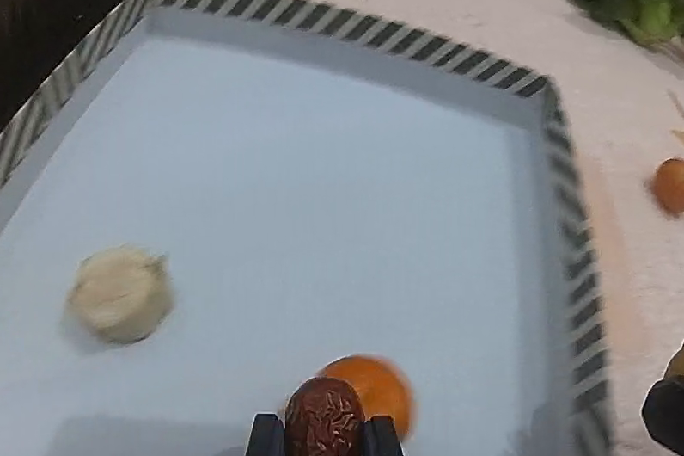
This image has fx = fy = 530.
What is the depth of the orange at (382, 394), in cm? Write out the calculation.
Real size ≈ 2.7 cm
Edges: (345, 357), (412, 423)
Size in pixels = √((412 - 345)² + (423 - 357)²) = 94 px
Distance from the camera = focal length · real size / size in pixels = 530 · 2.7 / 94 = 15.2 cm
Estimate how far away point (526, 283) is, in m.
0.213
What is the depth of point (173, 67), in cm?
24.5
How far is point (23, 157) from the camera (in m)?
0.178
